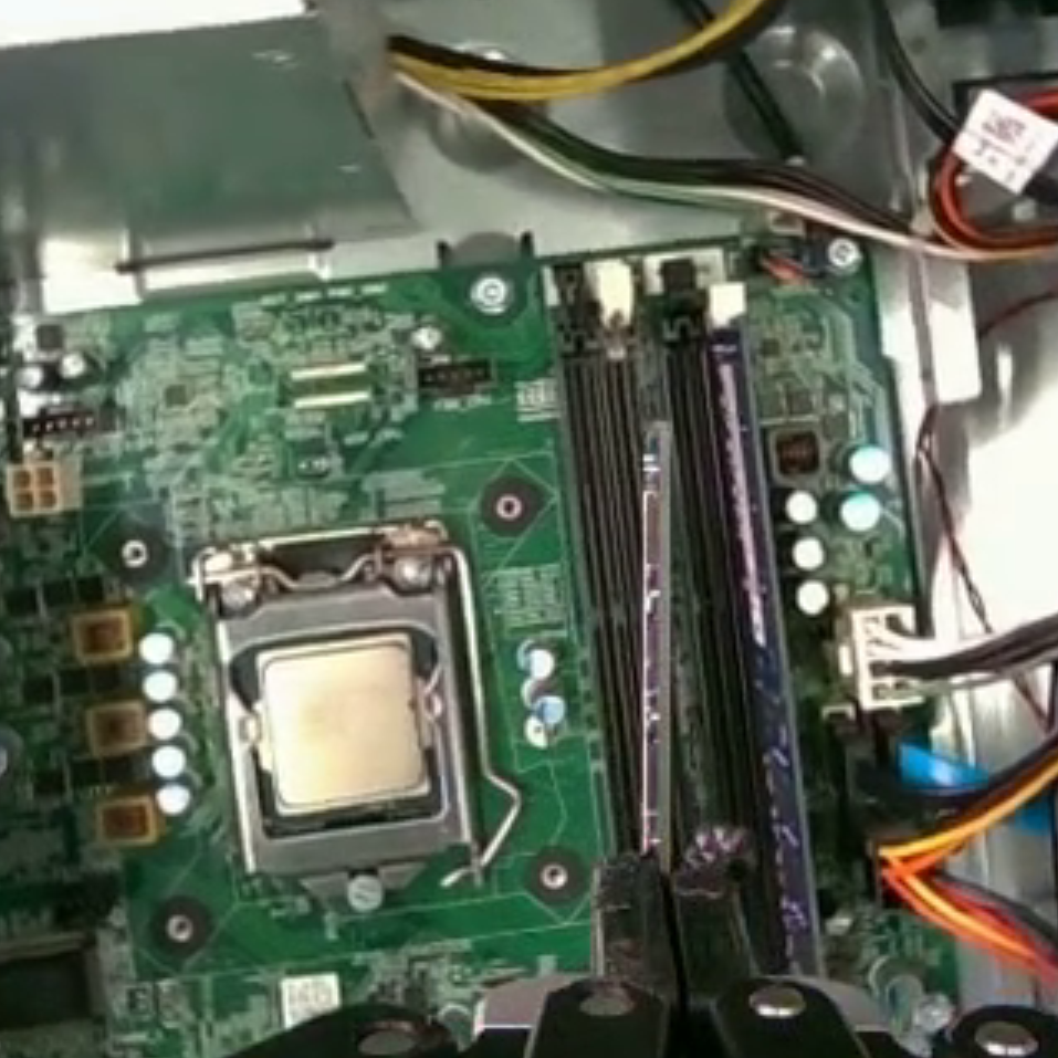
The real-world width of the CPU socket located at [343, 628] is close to 2 inches.
